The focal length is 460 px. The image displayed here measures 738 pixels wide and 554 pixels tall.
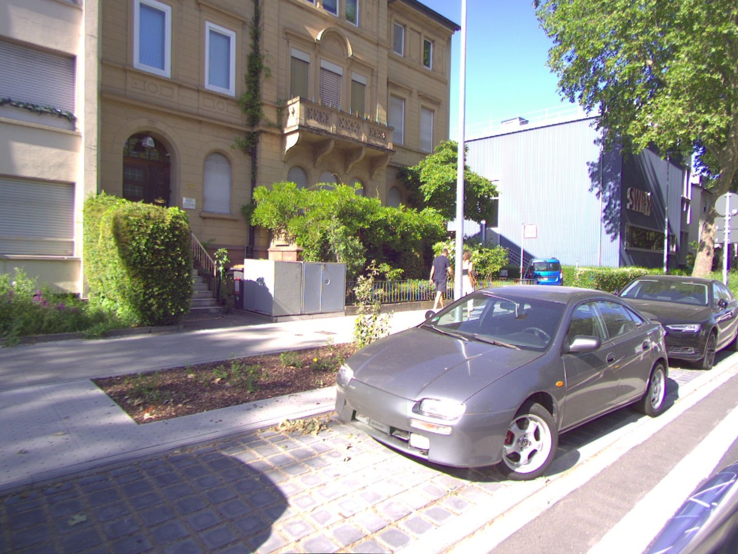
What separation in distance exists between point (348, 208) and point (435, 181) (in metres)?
4.16

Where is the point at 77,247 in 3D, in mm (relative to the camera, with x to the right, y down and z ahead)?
(-6797, -658, 10214)

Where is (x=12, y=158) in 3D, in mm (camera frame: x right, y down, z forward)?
(-7646, -2443, 9269)

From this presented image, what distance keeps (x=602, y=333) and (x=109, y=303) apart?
892cm

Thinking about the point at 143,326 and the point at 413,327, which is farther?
the point at 143,326

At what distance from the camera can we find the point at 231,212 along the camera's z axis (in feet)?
46.2

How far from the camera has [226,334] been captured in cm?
790

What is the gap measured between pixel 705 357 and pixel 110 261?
10183 mm

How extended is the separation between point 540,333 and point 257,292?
6804mm

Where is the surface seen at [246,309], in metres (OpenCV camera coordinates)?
(-2.94, 0.73, 10.80)

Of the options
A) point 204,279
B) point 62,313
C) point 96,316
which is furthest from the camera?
point 204,279

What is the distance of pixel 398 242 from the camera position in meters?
15.1

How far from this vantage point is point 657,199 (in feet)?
128

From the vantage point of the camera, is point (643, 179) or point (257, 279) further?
point (643, 179)

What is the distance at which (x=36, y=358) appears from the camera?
577 cm

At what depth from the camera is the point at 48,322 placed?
706cm

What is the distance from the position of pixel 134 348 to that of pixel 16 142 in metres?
6.17

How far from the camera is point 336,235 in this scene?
458 inches

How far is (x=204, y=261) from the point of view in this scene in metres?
13.1

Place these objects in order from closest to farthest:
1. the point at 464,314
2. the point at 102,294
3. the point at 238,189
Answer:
the point at 464,314 → the point at 102,294 → the point at 238,189

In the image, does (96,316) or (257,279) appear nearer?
(96,316)

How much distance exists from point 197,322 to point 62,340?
2.62 meters

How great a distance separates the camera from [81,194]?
33.5 ft
